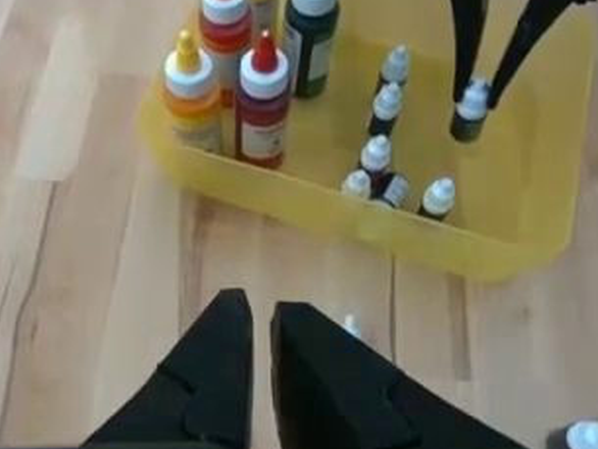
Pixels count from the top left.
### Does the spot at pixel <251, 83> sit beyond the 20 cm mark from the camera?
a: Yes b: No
a

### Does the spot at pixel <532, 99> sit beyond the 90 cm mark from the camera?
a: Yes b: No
b

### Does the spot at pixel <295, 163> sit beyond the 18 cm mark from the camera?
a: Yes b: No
a

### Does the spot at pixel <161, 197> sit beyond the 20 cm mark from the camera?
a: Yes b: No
a

